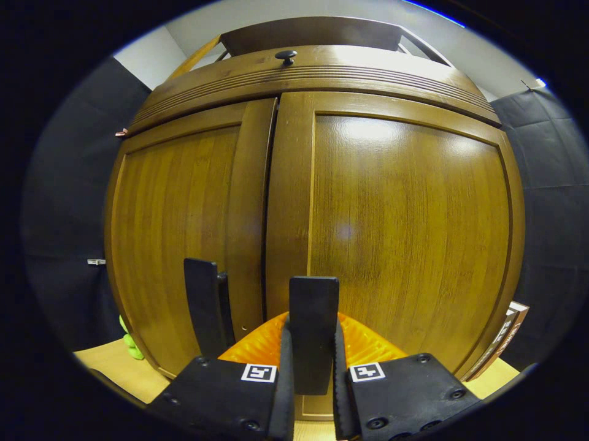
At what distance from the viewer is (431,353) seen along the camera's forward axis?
11.7cm

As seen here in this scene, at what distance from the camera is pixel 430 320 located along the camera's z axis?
122 mm

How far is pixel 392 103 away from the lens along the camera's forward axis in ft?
0.46

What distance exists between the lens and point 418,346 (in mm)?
121

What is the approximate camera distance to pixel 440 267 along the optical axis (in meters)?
0.13

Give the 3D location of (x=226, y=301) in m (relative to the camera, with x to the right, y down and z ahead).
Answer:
(-0.061, 0.079, 0.152)

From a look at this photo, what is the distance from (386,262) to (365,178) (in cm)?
7.6

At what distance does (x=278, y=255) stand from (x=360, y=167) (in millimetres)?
101

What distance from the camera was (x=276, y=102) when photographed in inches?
6.61

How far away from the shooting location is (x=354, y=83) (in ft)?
0.50

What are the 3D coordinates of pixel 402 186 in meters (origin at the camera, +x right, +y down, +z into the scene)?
(0.084, -0.031, 0.137)

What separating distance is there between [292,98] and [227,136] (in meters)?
0.08

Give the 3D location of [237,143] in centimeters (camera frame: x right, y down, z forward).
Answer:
(-5.6, -8.4, 16.9)

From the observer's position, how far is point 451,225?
0.13m

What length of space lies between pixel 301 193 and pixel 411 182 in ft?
0.30

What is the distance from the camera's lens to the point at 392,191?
138mm

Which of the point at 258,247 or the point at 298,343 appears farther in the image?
the point at 258,247

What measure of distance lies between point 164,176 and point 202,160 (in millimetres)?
57

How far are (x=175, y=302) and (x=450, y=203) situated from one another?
296mm

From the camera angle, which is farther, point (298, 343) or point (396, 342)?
point (396, 342)
